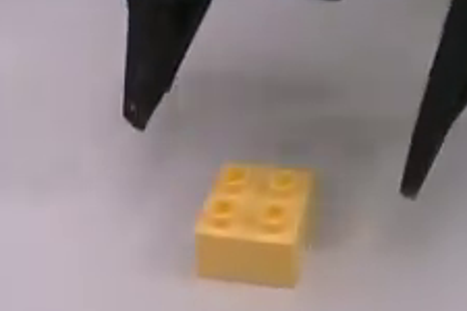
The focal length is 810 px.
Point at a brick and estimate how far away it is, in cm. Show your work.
Location: (256, 222)
Endpoints: (248, 283), (259, 165)
Apparent size = sqrt((259 - 248)^2 + (283 - 165)^2) = 119 px
Actual size ≈ 3.9 cm
Depth = focal length * actual size / apparent size = 810 * 3.9 / 119 = 26.5 cm
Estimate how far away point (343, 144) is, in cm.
31.4
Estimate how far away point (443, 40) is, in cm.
23.5
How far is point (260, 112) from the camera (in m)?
0.334
